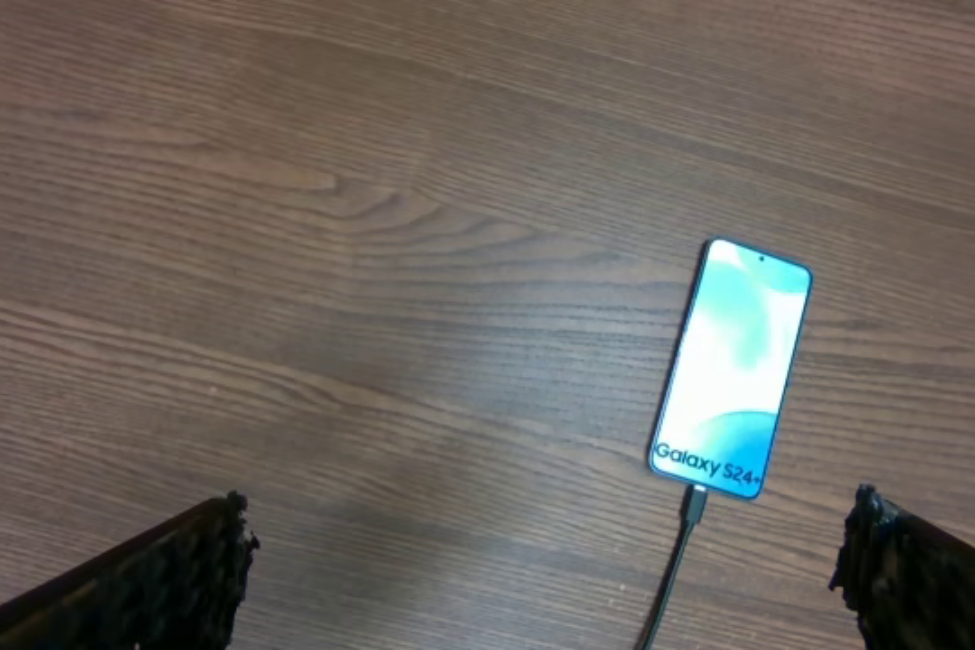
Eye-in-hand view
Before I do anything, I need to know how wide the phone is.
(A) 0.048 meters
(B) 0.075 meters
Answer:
(B)
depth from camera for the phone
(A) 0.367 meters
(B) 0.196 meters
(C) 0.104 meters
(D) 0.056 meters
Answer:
(A)
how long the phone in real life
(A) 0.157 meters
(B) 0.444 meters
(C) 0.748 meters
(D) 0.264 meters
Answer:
(A)
